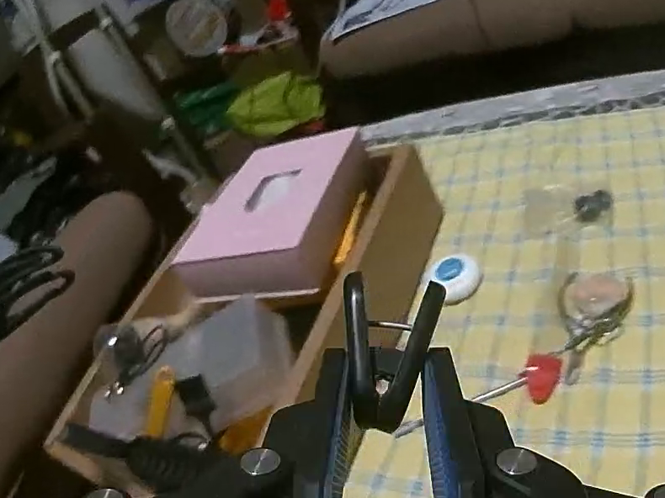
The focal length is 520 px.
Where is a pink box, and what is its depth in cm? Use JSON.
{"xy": [271, 230], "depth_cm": 36.6}
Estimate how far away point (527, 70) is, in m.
1.08
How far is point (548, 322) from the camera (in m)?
0.37
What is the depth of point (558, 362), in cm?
34.2
